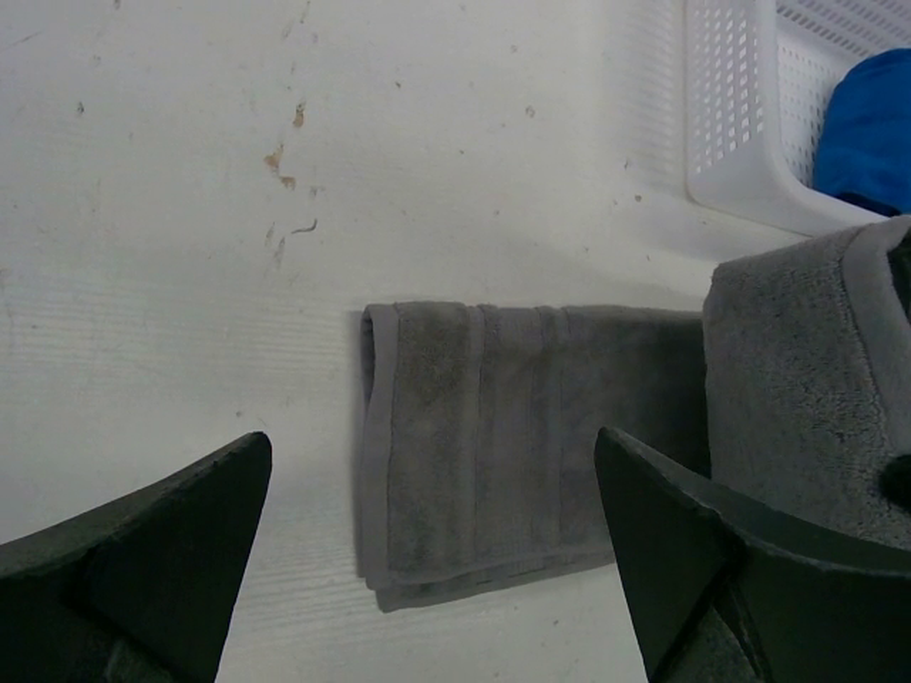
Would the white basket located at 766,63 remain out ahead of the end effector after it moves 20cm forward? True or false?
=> True
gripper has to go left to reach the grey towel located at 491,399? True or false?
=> False
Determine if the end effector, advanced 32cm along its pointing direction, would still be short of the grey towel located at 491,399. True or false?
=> False
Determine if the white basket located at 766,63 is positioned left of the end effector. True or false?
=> False
